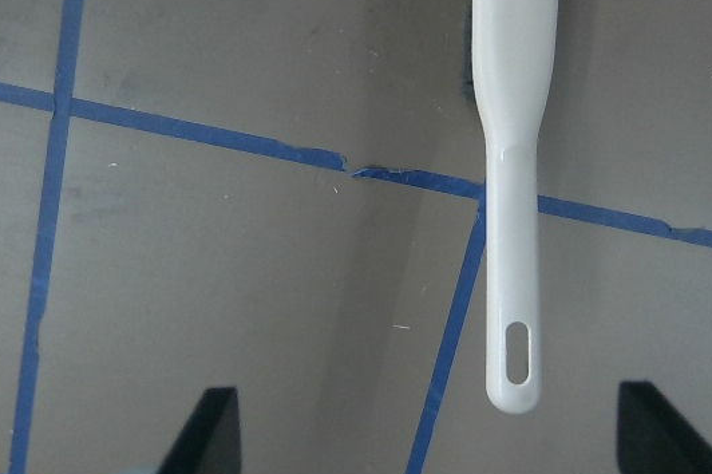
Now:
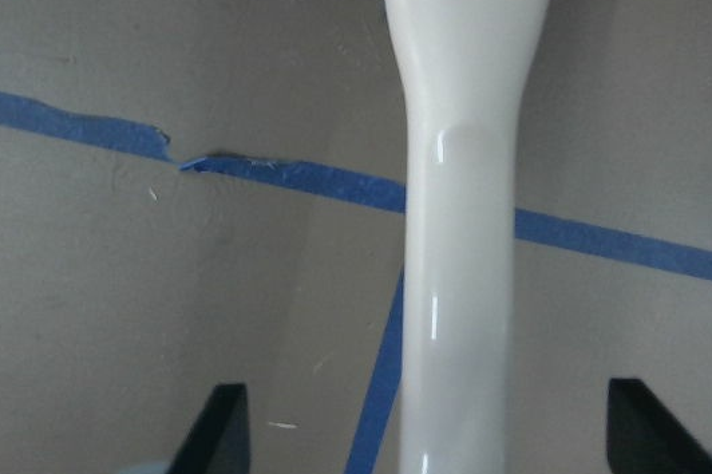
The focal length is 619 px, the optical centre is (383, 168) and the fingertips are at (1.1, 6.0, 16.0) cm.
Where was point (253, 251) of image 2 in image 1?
[388, 221]
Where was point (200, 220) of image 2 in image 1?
[360, 204]
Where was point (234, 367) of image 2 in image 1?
[375, 291]
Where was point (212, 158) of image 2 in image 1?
[368, 169]
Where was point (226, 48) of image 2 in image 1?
[378, 110]
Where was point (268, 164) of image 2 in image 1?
[398, 171]
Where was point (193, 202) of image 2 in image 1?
[357, 194]
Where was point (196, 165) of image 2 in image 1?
[360, 173]
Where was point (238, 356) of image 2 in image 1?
[378, 285]
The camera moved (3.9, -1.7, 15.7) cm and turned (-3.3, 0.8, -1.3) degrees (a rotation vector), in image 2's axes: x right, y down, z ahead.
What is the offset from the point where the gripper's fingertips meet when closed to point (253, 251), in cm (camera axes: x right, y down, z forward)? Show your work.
Match in image 1: (388, 221)
Lens distortion: small
Without the rotation = (388, 221) rotated by (3.3, -0.8, 1.3) degrees = (379, 185)
Parallax in x = 379 - 253 = 126 px
Pixels from centre = 379 - 383 = -4 px
Depth = (focal length * move right - pixels from centre * move ahead) / parallax = (619 * 3.9 - (-4) * 15.7) / 126 = (2414.1 - (-62.8)) / 126 = 2476.9 / 126 = 19.7 cm
Right of the camera = (x - centre x) * depth / focal length = (253 - 383) * 19.7 / 619 = -4.1 cm
Down from the camera = (y - centre y) * depth / focal length = (251 - 168) * 19.7 / 619 = 2.6 cm
From the fingertips = (right, down, depth) - fingertips = (-4.1, 2.6, 19.7) - (1.1, 6.0, 16.0) = (-5.2, -3.4, 3.7) cm
Between the fingers? no
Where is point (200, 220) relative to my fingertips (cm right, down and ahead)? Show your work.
Match in image 1: (360, 204)
Lens distortion: small
Without the rotation = (360, 204) rotated by (3.3, -0.8, 1.3) degrees = (351, 168)
Parallax in x = 351 - 200 = 151 px
Pixels from centre = 351 - 383 = -32 px
Depth = (focal length * move right - pixels from centre * move ahead) / parallax = (619 * 3.9 - (-32) * 15.7) / 151 = (2414.1 - (-502.4)) / 151 = 2916.5 / 151 = 19.3 cm
Right of the camera = (x - centre x) * depth / focal length = (200 - 383) * 19.3 / 619 = -5.7 cm
Down from the camera = (y - centre y) * depth / focal length = (220 - 168) * 19.3 / 619 = 1.6 cm
From the fingertips = (right, down, depth) - fingertips = (-5.7, 1.6, 19.3) - (1.1, 6.0, 16.0) = (-6.8, -4.4, 3.3) cm
Between the fingers? no
